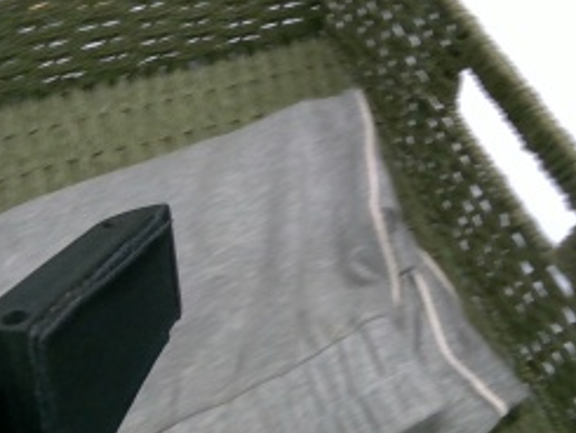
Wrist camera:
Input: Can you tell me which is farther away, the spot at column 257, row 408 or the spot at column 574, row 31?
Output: the spot at column 574, row 31
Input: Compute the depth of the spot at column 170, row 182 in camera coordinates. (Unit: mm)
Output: approximately 262 mm
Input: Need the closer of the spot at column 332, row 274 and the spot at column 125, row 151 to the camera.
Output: the spot at column 332, row 274
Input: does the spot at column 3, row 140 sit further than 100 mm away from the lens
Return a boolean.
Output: true
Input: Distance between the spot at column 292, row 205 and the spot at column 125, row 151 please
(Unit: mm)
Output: approximately 108 mm
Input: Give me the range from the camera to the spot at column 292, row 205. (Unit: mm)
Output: approximately 242 mm
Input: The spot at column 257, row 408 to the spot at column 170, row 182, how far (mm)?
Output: approximately 122 mm
